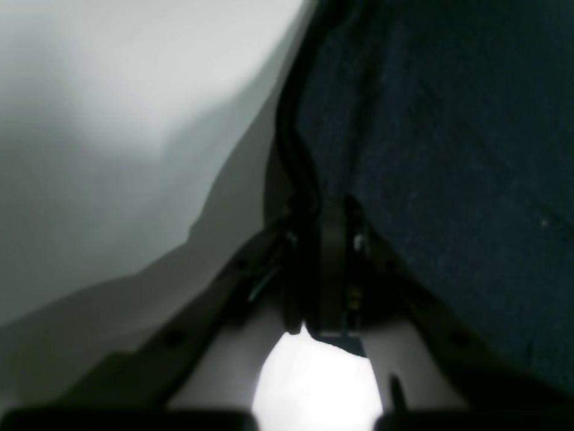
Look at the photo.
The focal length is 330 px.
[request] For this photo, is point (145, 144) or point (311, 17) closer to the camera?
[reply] Point (145, 144), it seems.
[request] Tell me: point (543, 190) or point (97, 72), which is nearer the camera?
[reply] Point (97, 72) is the nearer one.
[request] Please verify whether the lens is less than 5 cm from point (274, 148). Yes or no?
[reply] no
